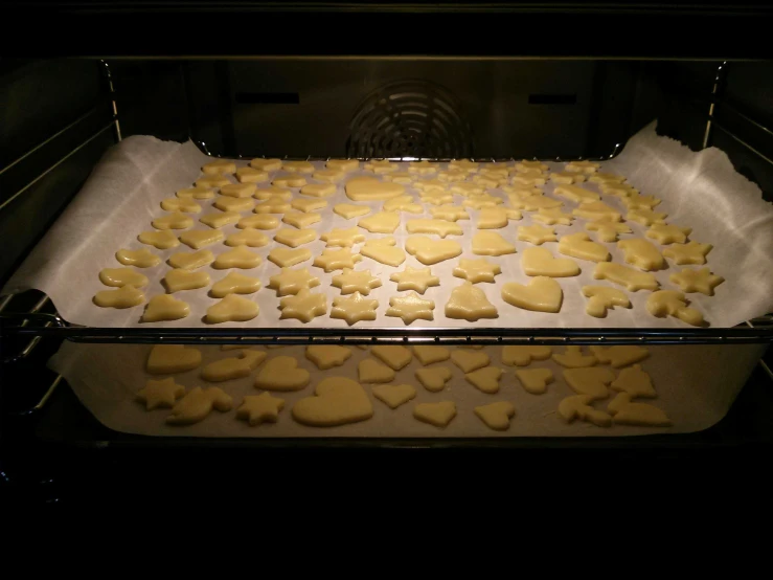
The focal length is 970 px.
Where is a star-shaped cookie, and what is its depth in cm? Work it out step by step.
Location: (356, 282)
Edge pixels: (333, 281), (380, 283)
Size in pixels = sqrt((380 - 333)^2 + (283 - 281)^2) = 47 px
Actual size ≈ 3.9 cm
Depth = focal length * actual size / size in pixels = 970 * 3.9 / 47 = 80.5 cm
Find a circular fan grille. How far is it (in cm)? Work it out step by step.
Location: (410, 124)
Edge pixels: (349, 125), (469, 124)
Size in pixels = sqrt((469 - 349)^2 + (125 - 124)^2) = 120 px
Actual size ≈ 12.1 cm
Depth = focal length * actual size / size in pixels = 970 * 12.1 / 120 = 97.8 cm
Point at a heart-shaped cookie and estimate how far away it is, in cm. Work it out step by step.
Location: (334, 404)
Edge pixels: (293, 411), (369, 399)
Size in pixels = sqrt((369 - 293)^2 + (411 - 399)^2) = 77 px
Actual size ≈ 5.7 cm
Depth = focal length * actual size / size in pixels = 970 * 5.7 / 77 = 71.8 cm
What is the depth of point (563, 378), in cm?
74.4
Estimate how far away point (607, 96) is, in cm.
96.3
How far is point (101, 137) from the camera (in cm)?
92.2
